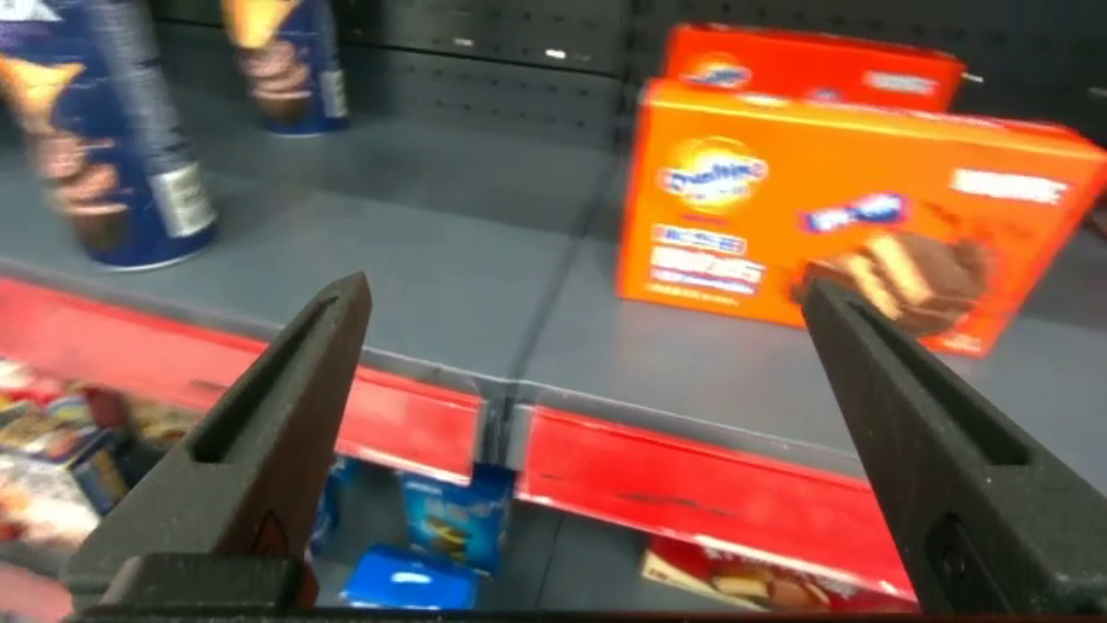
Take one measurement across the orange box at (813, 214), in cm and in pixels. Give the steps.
Physical size ≈ 18.0 cm
Opposite edges: (628, 192), (1059, 245)
Size in the image = sqrt((1059 - 628)^2 + (245 - 192)^2) = 434 px
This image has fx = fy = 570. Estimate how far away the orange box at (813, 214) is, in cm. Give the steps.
Depth = focal length * physical size / size in the image = 570 * 18.0 / 434 = 23.6 cm
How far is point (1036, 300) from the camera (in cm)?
32.5
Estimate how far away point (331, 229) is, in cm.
33.7
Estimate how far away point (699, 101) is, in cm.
23.1
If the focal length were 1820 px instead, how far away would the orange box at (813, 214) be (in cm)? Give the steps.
Depth = focal length * physical size / size in the image = 1820 * 18.0 / 434 = 75.5 cm
